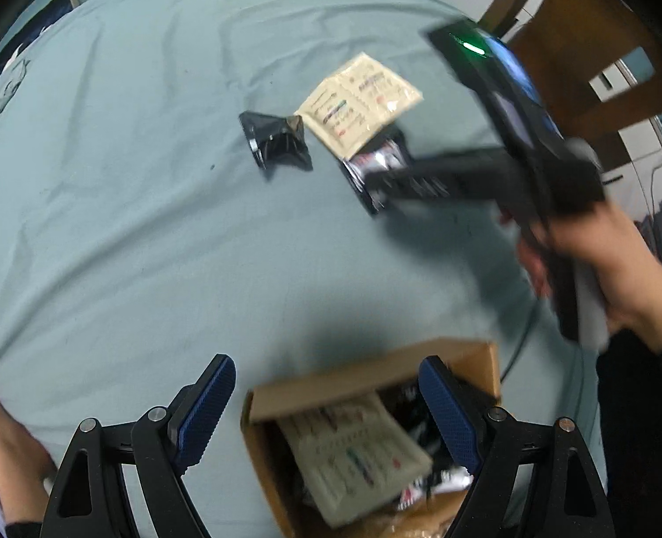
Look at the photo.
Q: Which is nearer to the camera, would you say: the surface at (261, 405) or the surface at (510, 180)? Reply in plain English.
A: The surface at (510, 180) is closest.
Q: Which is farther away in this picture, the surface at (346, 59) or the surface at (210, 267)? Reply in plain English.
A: It would be the surface at (346, 59).
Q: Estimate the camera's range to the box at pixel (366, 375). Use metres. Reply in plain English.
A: About 0.166 m from the camera.
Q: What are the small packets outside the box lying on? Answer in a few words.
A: A pale blue-green cloth
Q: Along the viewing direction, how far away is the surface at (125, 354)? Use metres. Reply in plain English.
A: 0.166 m.
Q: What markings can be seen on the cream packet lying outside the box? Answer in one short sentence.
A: It has small lines of dark and reddish print on it.
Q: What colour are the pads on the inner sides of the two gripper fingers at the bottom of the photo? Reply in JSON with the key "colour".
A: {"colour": "dark blue"}
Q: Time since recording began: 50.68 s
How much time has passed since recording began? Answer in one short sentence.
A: 50.68 seconds have passed since recording began.
